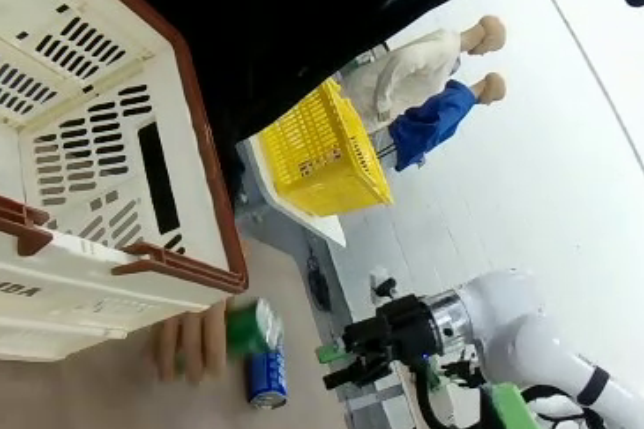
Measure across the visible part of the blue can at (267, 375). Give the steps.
True span ≈ 8.6 cm
Opposite edges: (267, 350), (267, 408)
Span in pixels = 408 − 350 = 58 px
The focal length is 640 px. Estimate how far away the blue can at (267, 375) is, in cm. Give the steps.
Depth = focal length × true span ÷ span in pixels = 640 × 8.6 ÷ 58 = 94.9 cm
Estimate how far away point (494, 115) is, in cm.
447.4
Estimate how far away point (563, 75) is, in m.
4.266
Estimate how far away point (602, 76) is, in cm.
412.3
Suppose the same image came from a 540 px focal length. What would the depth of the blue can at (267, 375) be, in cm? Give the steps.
Depth = focal length × true span ÷ span in pixels = 540 × 8.6 ÷ 58 = 80.1 cm
